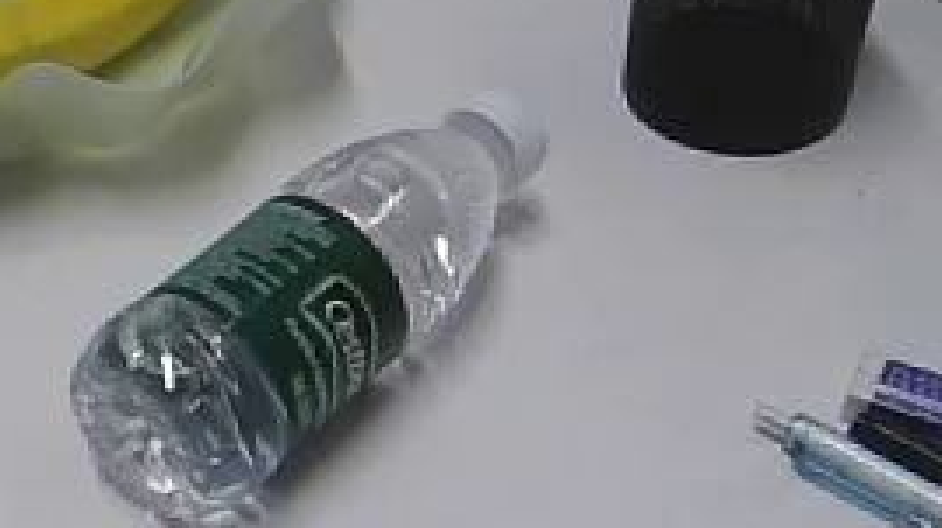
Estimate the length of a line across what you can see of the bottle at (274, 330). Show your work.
Physical size ≈ 16.4 cm
Opposite edges: (112, 486), (499, 116)
Size in pixels = √((499 − 112)² + (486 − 116)²) = 535 px
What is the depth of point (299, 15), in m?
0.64
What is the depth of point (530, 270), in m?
0.54
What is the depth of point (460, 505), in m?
0.47
